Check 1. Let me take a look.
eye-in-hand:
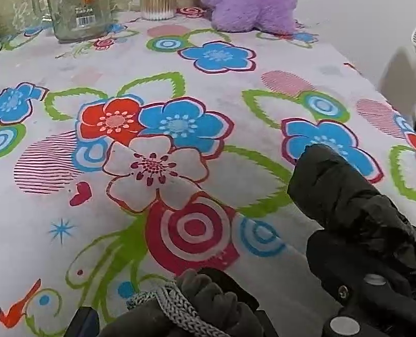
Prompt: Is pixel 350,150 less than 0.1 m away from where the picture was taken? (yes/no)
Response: no

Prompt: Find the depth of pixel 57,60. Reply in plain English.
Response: Pixel 57,60 is at a depth of 0.339 m.

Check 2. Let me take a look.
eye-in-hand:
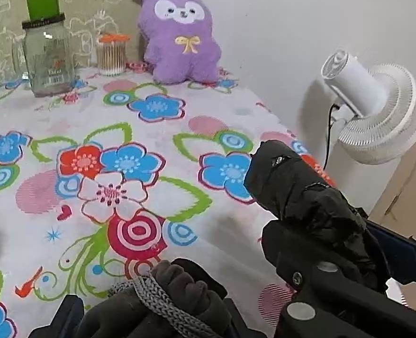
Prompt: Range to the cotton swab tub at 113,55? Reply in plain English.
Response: The cotton swab tub at 113,55 sits 0.499 m from the camera.

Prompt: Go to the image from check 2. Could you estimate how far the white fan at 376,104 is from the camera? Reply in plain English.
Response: The white fan at 376,104 has a depth from the camera of 0.614 m.

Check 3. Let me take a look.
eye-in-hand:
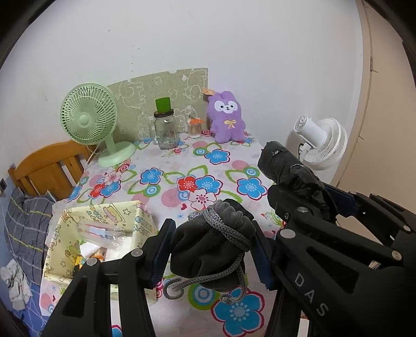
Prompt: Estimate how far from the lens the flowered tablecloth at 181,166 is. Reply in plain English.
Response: The estimated depth of the flowered tablecloth at 181,166 from the camera is 0.490 m.

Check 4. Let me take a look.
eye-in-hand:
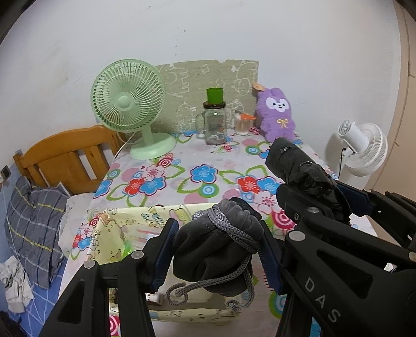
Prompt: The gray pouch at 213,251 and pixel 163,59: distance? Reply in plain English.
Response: distance from the gray pouch at 213,251 to pixel 163,59 is roughly 0.641 m

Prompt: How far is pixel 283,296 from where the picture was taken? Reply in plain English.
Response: The distance from the camera to pixel 283,296 is 0.188 m.

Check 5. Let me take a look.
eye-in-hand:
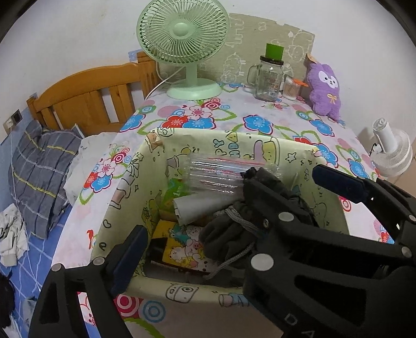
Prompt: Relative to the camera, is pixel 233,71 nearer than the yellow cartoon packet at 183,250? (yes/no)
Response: no

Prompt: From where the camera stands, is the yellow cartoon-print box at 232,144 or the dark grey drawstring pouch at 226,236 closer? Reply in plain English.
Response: In the comparison between the yellow cartoon-print box at 232,144 and the dark grey drawstring pouch at 226,236, the closer to the camera is the dark grey drawstring pouch.

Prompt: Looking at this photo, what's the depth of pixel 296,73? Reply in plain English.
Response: The estimated depth of pixel 296,73 from the camera is 0.502 m.

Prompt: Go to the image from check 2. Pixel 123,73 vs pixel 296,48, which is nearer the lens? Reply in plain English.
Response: Looking at pixel 123,73 and pixel 296,48, what sits nearer the lens is pixel 123,73.

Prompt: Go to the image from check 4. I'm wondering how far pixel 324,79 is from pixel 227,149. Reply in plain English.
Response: distance from pixel 227,149 to pixel 324,79 is roughly 0.578 m

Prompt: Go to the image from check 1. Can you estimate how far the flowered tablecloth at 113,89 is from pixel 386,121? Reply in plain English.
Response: Going straight from pixel 386,121 to the flowered tablecloth at 113,89 covers 0.259 m.

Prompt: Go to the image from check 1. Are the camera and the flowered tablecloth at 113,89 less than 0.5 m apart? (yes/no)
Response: yes

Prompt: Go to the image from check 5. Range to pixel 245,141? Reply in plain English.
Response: The range from the camera to pixel 245,141 is 0.173 m.

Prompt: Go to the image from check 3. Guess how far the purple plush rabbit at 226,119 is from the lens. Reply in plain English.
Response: The purple plush rabbit at 226,119 appears at a camera distance of 0.561 m.

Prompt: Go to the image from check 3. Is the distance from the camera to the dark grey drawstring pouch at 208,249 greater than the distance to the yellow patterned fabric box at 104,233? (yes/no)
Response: no

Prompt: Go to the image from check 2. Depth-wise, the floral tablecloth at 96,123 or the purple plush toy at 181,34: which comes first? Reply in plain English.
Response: Measured from the camera, the closer of the floral tablecloth at 96,123 and the purple plush toy at 181,34 is the floral tablecloth.

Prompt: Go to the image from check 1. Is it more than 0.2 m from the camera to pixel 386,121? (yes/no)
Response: yes

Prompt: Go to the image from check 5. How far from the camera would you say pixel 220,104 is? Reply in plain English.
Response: The distance from the camera to pixel 220,104 comes out to 0.435 m.

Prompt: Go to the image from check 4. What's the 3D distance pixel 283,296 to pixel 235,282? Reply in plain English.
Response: distance from pixel 283,296 to pixel 235,282 is roughly 0.192 m

